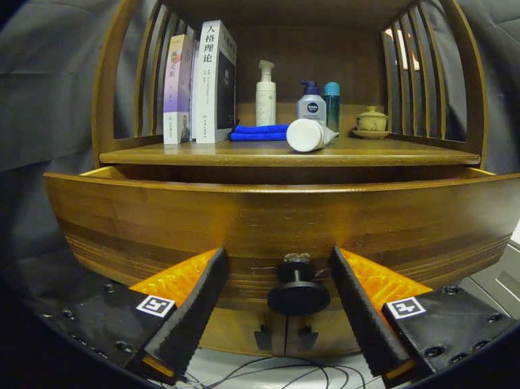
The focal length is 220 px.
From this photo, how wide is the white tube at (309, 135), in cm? 4.3 centimeters.
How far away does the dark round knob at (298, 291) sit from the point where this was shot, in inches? 4.2 inches.
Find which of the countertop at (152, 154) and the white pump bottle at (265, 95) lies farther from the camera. The white pump bottle.
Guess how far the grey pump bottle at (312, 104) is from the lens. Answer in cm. 43.6 centimeters.
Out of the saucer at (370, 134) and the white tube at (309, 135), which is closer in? The white tube.
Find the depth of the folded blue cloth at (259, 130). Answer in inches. 15.6 inches.
